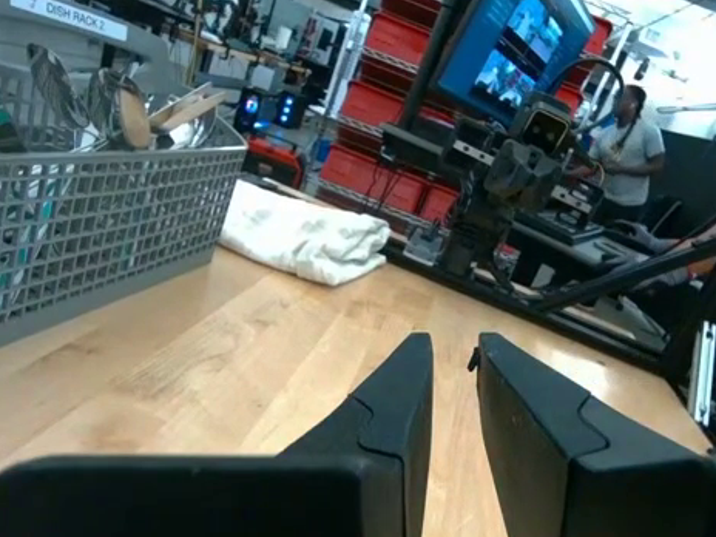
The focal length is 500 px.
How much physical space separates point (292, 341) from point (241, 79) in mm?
4619

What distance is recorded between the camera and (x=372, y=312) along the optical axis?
57.8 centimetres

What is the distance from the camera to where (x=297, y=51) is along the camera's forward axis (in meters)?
4.83

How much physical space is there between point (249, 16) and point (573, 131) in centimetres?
459.5

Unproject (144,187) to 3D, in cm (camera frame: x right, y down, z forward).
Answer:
(-16.4, -6.3, 40.4)

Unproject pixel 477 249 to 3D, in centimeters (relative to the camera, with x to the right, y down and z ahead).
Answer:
(18.3, -2.9, 74.8)

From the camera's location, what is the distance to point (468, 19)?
1112mm

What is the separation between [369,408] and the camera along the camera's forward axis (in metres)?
0.07

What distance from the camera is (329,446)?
6.0 cm

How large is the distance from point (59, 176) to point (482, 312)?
0.54m

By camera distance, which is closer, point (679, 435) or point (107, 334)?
point (107, 334)

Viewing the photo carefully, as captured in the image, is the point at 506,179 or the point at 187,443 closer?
the point at 187,443

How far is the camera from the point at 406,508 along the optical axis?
0.203ft

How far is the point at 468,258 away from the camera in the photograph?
74.7cm

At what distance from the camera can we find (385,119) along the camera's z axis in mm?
2489

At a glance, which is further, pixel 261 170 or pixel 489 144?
pixel 261 170

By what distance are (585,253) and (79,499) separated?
1184 millimetres

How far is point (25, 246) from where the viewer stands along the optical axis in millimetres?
325

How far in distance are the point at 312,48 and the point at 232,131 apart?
475.3cm

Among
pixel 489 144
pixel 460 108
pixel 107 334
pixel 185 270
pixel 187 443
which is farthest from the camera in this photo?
pixel 460 108

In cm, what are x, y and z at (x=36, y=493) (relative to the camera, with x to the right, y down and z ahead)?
(-2.2, 1.6, 3.7)

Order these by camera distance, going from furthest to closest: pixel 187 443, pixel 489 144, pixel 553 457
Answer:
1. pixel 489 144
2. pixel 187 443
3. pixel 553 457

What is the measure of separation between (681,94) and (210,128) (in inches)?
212.47
